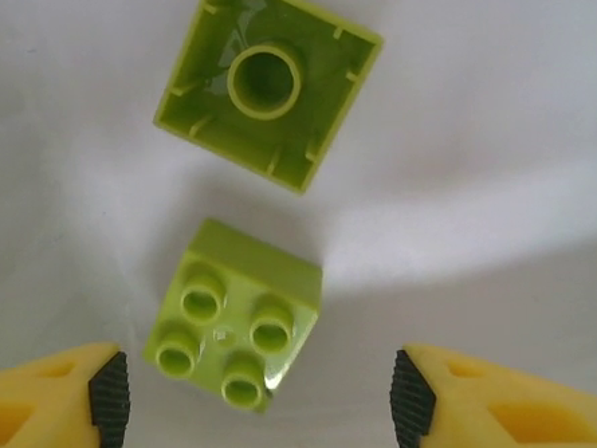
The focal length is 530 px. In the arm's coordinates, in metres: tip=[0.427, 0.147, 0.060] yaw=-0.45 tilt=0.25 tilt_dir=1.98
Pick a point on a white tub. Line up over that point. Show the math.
White tub: pixel (521, 14)
Going straight down, the gripper lands at: (276, 312)
Offset right in the image ≈ 0.045 m
Offset up in the image ≈ 0.061 m
Image right, in the arm's axes = (cos(yaw), sin(yaw)) = (cos(-0.45), sin(-0.45)) = (0.900, -0.435)
Image up, in the arm's axes = (-sin(yaw), cos(yaw)) = (0.435, 0.900)
Move = offset right * image right + offset up * image up = 0.045 * (0.900, -0.435) + 0.061 * (0.435, 0.900) = (0.067, 0.035) m
Goal = tip + move = (0.427, 0.147) + (0.067, 0.035) = (0.494, 0.182) m
Length of the move = sqrt(0.067^2 + 0.035^2) = 0.076 m
Lined up before the move (within 0.02 m)? 0.076 >= 0.02, so no
